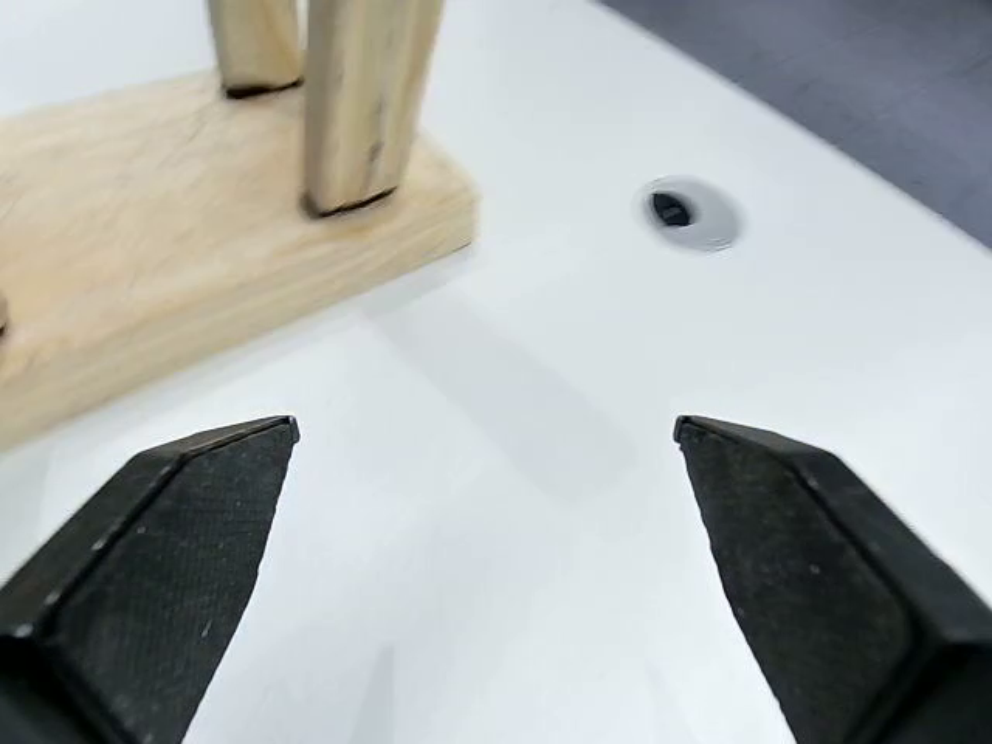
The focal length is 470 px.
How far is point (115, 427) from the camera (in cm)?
16.9
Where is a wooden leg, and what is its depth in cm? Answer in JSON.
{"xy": [369, 50], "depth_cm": 15.0}
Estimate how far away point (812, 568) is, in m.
0.06
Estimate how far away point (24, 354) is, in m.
0.15
